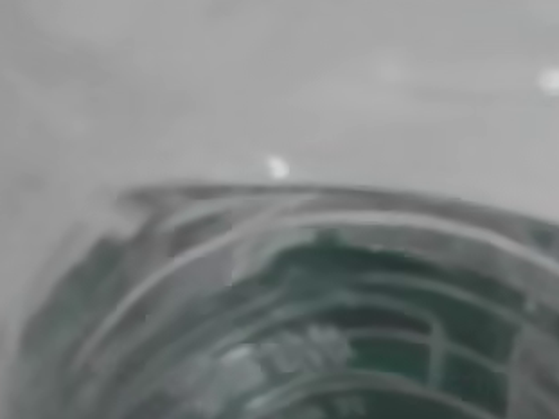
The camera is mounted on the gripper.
In the real scene, the spot at (304, 150) and the spot at (432, 74) are separated by 7.1 centimeters, point to point.
From the viewpoint of this photo, the spot at (520, 148) is 27.8 centimeters away.
The spot at (435, 166) has a depth from the camera of 26.9 centimeters.
The spot at (157, 187) is at a depth of 24.8 centimeters.
